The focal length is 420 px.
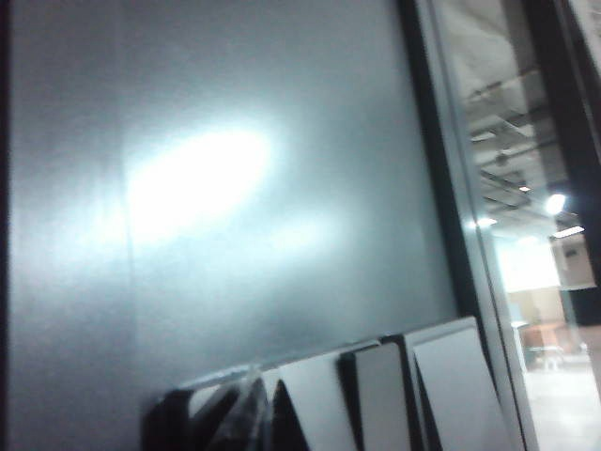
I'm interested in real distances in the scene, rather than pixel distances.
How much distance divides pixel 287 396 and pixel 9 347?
0.170ft

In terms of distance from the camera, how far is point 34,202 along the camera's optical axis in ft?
0.27

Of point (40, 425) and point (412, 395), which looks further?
point (412, 395)

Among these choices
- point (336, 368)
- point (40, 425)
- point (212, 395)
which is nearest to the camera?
point (40, 425)

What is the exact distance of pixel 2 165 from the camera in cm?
8.1

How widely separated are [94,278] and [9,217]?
0.02 m

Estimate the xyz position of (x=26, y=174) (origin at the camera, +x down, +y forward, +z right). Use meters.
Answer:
(-0.010, 0.083, -0.055)

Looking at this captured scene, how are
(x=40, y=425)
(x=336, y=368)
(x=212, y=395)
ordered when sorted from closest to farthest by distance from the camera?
(x=40, y=425), (x=212, y=395), (x=336, y=368)

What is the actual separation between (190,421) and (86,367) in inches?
0.98

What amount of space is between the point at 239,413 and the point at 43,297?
4.3 centimetres

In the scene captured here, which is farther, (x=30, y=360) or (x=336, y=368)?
(x=336, y=368)

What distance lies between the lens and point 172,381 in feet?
0.33

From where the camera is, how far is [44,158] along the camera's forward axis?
0.285ft

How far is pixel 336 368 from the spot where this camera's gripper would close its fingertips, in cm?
4.7

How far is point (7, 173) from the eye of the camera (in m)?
0.08

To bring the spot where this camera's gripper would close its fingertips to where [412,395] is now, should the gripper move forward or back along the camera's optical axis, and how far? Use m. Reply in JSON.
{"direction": "forward", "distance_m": 0.068}

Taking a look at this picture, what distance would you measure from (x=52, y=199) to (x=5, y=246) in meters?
0.01

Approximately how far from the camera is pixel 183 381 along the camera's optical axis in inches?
4.01

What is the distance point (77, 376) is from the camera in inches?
3.21

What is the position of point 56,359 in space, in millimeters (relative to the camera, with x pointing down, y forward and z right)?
(25, 79, -47)

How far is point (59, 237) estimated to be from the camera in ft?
0.28

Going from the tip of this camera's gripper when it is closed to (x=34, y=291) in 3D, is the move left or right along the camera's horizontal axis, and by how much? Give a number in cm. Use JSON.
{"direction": "left", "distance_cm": 4.1}

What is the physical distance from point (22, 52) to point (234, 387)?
0.09 m

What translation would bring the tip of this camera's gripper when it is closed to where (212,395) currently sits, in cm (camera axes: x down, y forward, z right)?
(0.1, 0.5, -1.3)

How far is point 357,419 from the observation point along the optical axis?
136 mm

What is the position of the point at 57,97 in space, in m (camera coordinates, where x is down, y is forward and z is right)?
(-0.028, 0.093, -0.054)

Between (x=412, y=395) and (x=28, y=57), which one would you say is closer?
(x=28, y=57)
